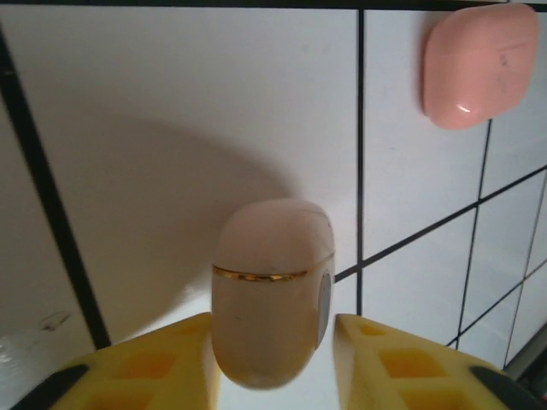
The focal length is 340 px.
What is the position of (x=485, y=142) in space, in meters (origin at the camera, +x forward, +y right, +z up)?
(0.180, 0.115, 0.035)

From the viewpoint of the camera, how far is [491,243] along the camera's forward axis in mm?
222

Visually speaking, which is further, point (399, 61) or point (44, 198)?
point (399, 61)

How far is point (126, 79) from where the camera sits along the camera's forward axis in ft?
0.25

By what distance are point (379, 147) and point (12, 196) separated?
0.12 meters

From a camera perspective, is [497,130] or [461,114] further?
[497,130]

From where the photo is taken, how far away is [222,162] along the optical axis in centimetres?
9.7

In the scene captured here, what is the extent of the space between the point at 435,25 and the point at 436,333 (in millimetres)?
176

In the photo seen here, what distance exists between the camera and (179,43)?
3.21 inches

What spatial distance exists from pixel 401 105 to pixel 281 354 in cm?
10.6

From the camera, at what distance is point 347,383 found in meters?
0.07

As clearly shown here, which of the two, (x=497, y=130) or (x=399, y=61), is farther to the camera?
(x=497, y=130)

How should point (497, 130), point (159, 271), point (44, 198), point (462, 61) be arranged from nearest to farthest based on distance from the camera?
point (44, 198)
point (159, 271)
point (462, 61)
point (497, 130)

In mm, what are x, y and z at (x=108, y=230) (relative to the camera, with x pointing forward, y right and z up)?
(84, -41, -6)

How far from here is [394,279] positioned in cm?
16.6

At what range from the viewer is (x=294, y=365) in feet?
0.25

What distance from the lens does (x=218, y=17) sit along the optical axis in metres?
0.09

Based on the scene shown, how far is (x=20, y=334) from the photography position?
0.08m

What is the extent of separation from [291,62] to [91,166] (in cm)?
6.2

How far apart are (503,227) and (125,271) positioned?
240 mm

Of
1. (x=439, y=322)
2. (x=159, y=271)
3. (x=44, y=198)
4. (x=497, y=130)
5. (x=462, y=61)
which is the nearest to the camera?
(x=44, y=198)

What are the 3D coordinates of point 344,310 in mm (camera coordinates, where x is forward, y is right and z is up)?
(149, 32, -46)

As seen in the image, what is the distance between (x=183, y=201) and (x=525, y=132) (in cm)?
21.7
